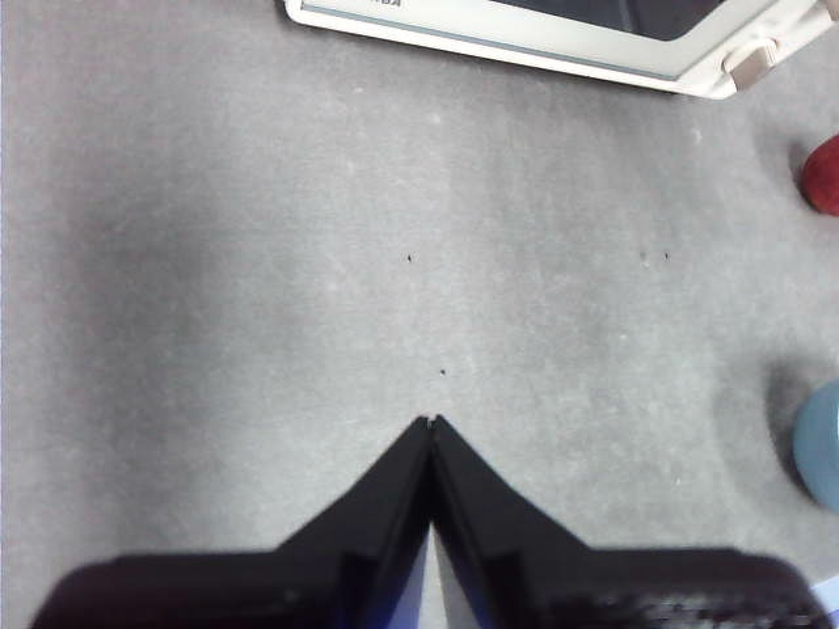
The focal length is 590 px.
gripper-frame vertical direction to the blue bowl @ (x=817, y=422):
down
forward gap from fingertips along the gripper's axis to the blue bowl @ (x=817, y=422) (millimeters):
262
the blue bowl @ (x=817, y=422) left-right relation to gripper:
right
